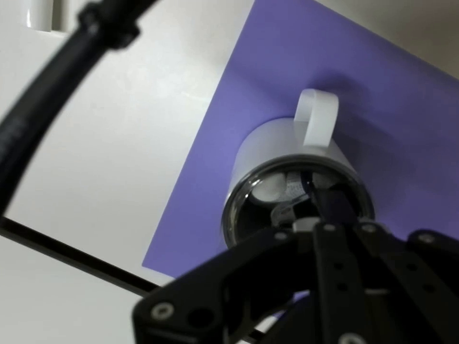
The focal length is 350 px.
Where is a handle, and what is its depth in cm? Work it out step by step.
Pixel: (319, 102)
Endpoints: (308, 146), (322, 91)
Size in pixels = sqrt((322 - 308)^2 + (146 - 91)^2) = 57 px
True size ≈ 3.2 cm
Depth = focal length * true size / size in pixels = 350 * 3.2 / 57 = 19.6 cm
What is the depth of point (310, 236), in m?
0.131
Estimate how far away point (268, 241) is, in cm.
11.7
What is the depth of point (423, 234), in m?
0.123
